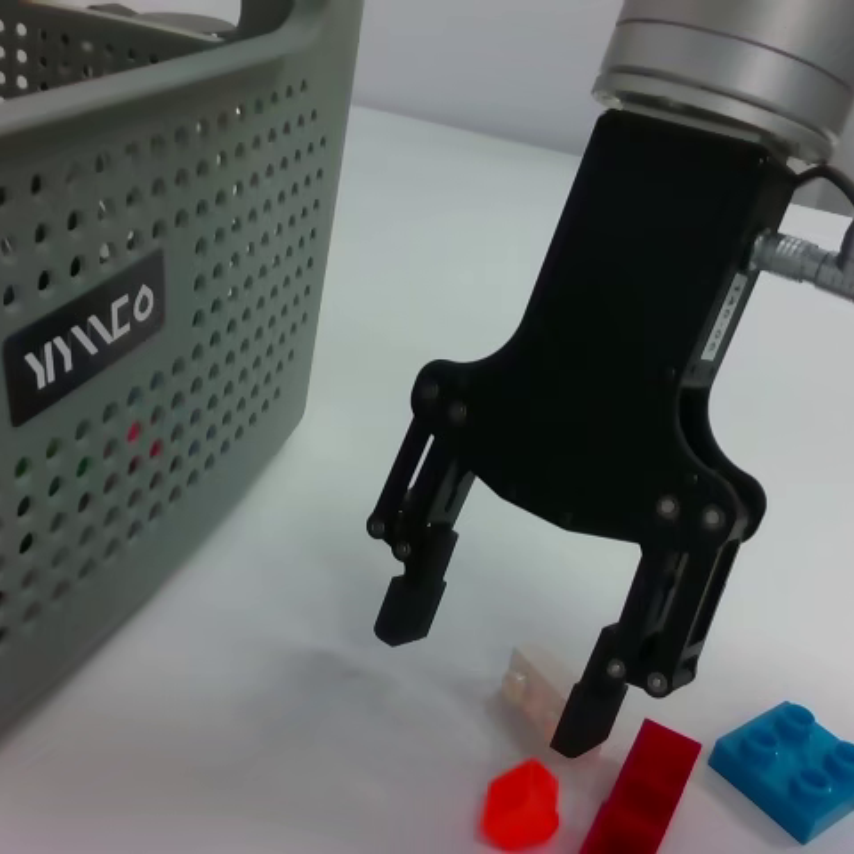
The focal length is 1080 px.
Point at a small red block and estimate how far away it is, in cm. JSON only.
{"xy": [520, 803], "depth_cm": 26.3}
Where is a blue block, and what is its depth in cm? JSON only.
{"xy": [790, 771], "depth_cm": 28.7}
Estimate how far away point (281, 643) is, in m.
0.32
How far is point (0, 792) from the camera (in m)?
0.26
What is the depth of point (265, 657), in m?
0.31
